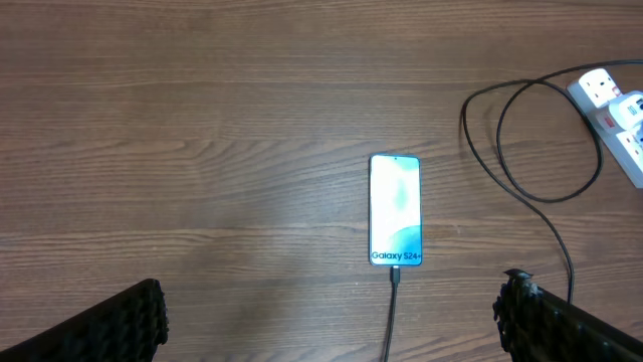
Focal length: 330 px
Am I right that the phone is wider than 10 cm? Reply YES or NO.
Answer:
NO
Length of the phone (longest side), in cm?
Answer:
15.6 cm
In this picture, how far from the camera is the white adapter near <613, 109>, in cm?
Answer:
48.9 cm
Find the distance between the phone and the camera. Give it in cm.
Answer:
47.1 cm
